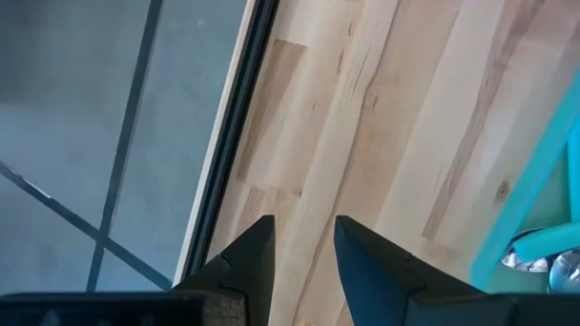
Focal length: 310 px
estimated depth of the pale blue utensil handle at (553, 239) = 25.3 centimetres
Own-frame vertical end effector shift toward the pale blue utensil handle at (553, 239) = down
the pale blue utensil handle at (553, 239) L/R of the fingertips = right
